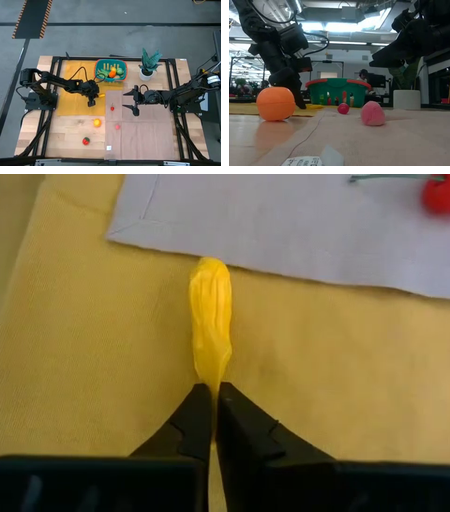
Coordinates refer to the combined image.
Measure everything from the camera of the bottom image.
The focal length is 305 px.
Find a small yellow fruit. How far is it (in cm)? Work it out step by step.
Pixel: (211, 315)
Edges: (192, 328), (230, 328)
Apparent span = 230 - 192 = 38 px
True span ~ 1.3 cm
Distance = focal length * true span / apparent span = 305 * 1.3 / 38 = 10.4 cm
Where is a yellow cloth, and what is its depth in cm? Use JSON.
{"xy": [64, 362], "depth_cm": 11.0}
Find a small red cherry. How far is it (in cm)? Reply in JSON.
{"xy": [449, 195], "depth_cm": 12.4}
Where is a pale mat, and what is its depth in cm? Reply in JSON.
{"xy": [300, 221], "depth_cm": 12.9}
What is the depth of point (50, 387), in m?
0.107
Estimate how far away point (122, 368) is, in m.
0.111
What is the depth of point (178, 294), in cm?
11.9
